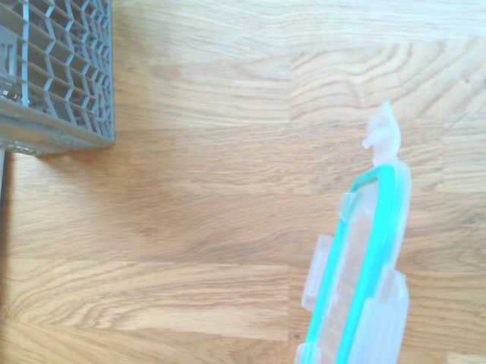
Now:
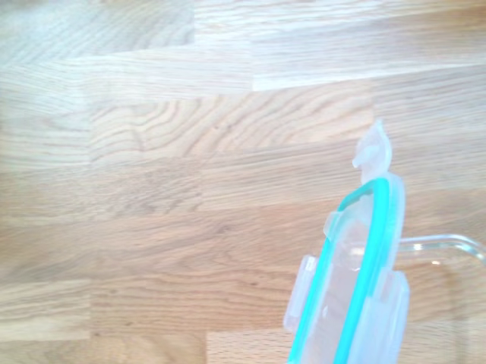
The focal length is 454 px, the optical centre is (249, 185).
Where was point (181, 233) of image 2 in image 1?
[412, 219]
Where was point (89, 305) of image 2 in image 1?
[286, 298]
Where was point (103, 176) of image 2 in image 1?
[306, 138]
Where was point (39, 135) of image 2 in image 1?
[227, 84]
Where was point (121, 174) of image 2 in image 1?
[330, 137]
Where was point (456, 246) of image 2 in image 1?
out of view
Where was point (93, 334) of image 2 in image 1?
[291, 335]
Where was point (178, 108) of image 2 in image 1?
[413, 53]
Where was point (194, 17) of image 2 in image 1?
out of view
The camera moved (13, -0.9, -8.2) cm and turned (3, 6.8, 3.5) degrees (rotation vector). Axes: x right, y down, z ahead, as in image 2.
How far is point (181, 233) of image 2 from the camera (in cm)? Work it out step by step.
In image 1: (412, 219)
Lens distortion: small
Without the rotation = (412, 219) rotated by (-3, -6.8, -3.5) degrees = (356, 233)
Parallax in x = 356 - 181 = 175 px
Pixels from centre = 356 - 249 = 107 px
Depth = (focal length * move right - pixels from centre * move ahead) / parallax = (454 * 13 - 107 * (-8.2)) / 175 = (5902 - (-877.4)) / 175 = 6779.4 / 175 = 38.7 cm
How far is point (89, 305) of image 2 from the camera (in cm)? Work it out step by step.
In image 1: (286, 298)
Lens distortion: small
Without the rotation = (286, 298) rotated by (-3, -6.8, -3.5) degrees = (240, 322)
Parallax in x = 240 - 89 = 151 px
Pixels from centre = 240 - 249 = -9 px
Depth = (focal length * move right - pixels from centre * move ahead) / parallax = (454 * 13 - (-9) * (-8.2)) / 151 = (5902 - 73.8) / 151 = 5828.2 / 151 = 38.6 cm
